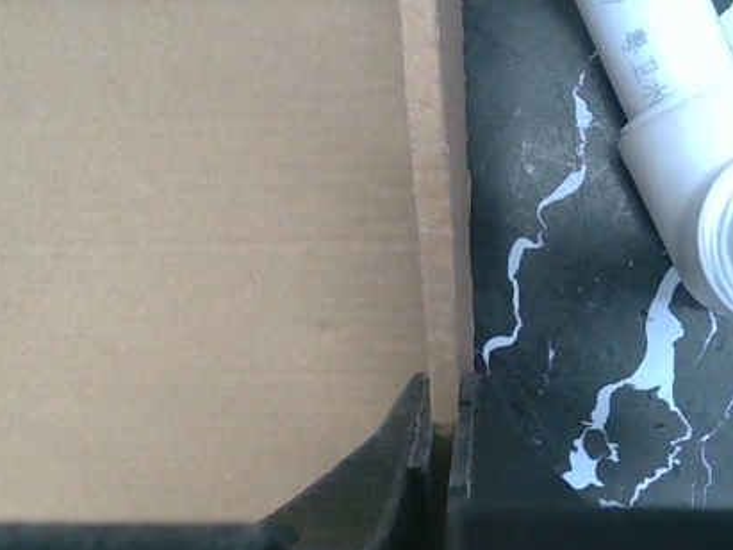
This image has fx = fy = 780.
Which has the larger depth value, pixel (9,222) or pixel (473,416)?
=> pixel (9,222)
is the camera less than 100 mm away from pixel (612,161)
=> no
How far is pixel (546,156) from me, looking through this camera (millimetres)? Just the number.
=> 179
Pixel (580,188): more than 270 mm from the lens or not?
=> no
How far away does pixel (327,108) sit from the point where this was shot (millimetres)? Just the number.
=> 171
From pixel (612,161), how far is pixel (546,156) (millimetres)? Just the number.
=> 16
